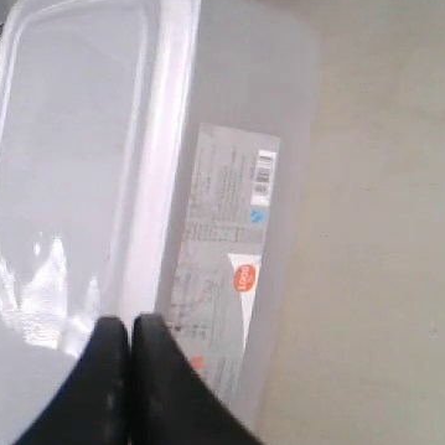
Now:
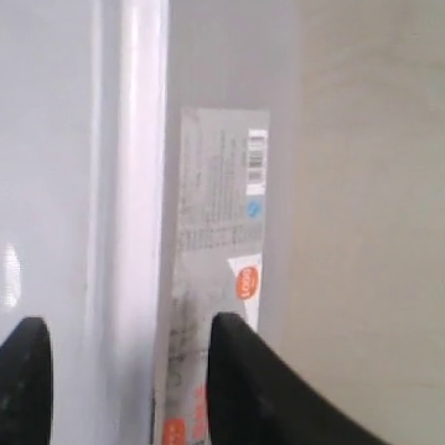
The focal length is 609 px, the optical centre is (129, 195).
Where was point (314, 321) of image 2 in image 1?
[306, 326]
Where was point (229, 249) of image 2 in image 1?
[231, 246]
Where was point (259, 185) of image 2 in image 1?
[264, 197]
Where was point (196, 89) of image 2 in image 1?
[214, 110]
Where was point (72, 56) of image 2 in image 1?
[121, 76]
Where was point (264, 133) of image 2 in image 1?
[273, 154]
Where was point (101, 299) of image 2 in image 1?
[117, 268]
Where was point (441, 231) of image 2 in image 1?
[413, 253]
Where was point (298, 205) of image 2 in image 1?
[304, 224]
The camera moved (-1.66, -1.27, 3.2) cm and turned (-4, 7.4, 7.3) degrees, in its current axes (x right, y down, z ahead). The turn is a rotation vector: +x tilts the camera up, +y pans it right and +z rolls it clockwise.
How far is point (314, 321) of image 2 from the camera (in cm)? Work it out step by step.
Match in image 1: (306, 326)
Lens distortion: small
Corrected for the turn = (306, 326) rotated by (4, -7.4, -7.3) degrees = (234, 261)
Shift in x = 234 − 314 = -80 px
Pixels from centre = 234 − 129 = 105 px
Depth = (focal length × move right − pixels from centre × move ahead) / shift = (609 × (-1.66) − 105 × 3.2) / (-80) = (-1010.94 − 336) / (-80) = -1346.94 / (-80) = 16.8 cm
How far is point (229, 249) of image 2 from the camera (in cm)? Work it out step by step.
Match in image 1: (231, 246)
Lens distortion: small
Corrected for the turn = (231, 246) rotated by (4, -7.4, -7.3) degrees = (154, 195)
Shift in x = 154 − 229 = -75 px
Pixels from centre = 154 − 129 = 25 px
Depth = (focal length × move right − pixels from centre × move ahead) / shift = (609 × (-1.66) − 25 × 3.2) / (-75) = (-1010.94 − 80) / (-75) = -1090.94 / (-75) = 14.5 cm
